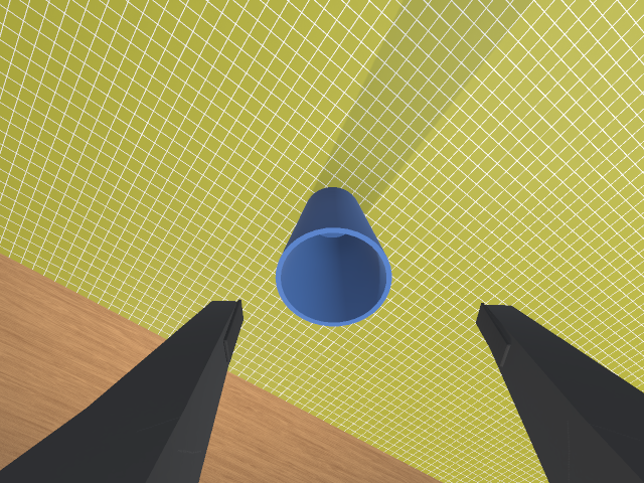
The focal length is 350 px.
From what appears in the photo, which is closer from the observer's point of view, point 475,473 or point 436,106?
point 436,106

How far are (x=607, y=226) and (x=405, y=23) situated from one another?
0.233 m

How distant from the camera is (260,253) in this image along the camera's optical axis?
0.306 m

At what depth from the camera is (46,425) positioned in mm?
1847

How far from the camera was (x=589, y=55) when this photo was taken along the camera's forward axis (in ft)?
0.767

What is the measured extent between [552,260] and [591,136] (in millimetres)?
105

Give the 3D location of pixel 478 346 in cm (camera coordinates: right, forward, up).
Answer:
(15.7, 34.9, -10.6)

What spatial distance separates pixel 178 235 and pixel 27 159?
126 millimetres

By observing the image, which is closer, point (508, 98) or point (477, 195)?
point (508, 98)

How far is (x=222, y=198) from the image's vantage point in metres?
0.284

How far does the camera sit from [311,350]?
1.166 ft

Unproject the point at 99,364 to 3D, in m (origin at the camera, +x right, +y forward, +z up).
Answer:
(-1.054, 1.643, -0.583)

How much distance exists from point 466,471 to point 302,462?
1.803 meters

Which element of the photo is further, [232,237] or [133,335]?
[133,335]

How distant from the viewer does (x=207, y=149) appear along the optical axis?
267 mm

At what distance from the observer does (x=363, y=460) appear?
192.8 cm

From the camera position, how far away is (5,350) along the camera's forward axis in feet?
5.297
